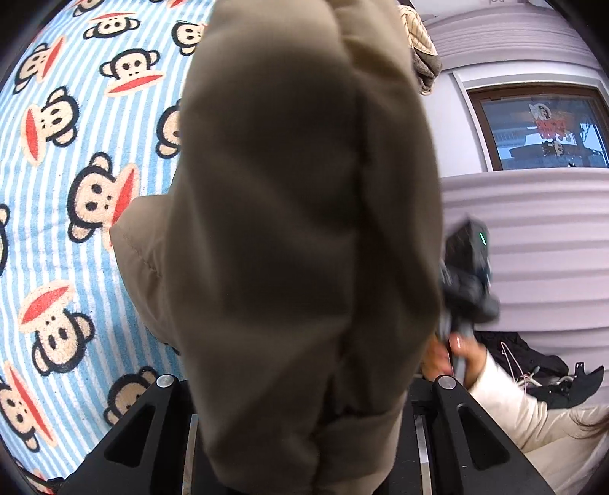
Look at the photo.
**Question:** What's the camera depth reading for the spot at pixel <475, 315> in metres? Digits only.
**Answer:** 0.179

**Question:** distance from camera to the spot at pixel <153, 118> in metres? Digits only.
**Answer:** 0.179

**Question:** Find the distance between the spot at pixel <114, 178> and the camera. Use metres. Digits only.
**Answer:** 0.156

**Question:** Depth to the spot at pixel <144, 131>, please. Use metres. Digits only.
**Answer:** 0.174

